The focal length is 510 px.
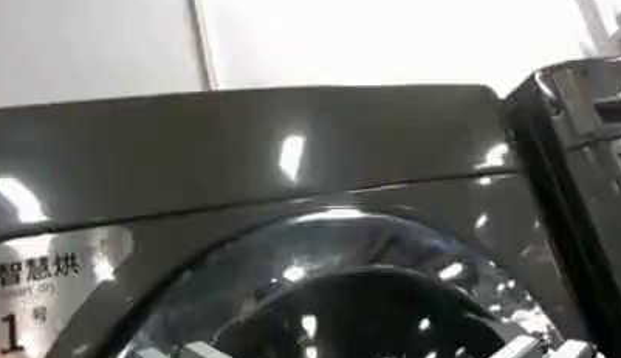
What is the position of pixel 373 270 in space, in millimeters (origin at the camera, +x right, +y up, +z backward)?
(63, -90, -498)

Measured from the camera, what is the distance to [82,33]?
1.345 m

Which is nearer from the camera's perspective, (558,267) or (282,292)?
(282,292)

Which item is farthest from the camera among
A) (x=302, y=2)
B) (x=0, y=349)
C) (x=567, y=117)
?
(x=302, y=2)

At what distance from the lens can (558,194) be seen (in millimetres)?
678

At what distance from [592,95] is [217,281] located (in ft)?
1.955

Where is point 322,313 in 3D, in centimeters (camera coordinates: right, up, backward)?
(1.2, -12.9, -48.3)

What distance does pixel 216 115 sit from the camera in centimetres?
53.6

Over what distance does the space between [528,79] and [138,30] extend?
1.046m

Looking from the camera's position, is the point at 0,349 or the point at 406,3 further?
the point at 406,3

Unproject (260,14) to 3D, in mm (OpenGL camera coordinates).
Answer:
(-145, 483, -1551)

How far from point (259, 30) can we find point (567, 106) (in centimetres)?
102.0

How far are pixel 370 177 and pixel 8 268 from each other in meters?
0.350

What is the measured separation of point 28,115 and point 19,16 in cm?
99.3

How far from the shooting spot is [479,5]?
182.3 centimetres

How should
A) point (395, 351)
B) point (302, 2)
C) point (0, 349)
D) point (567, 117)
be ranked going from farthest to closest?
point (302, 2) → point (567, 117) → point (395, 351) → point (0, 349)

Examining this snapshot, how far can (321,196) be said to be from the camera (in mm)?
526

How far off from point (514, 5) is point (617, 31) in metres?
0.397

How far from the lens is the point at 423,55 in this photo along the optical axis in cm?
166.5

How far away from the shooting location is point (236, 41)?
1493mm

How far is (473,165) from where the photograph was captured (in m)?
0.611

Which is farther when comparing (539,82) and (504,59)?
(504,59)

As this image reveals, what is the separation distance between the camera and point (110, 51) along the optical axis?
134.7 centimetres
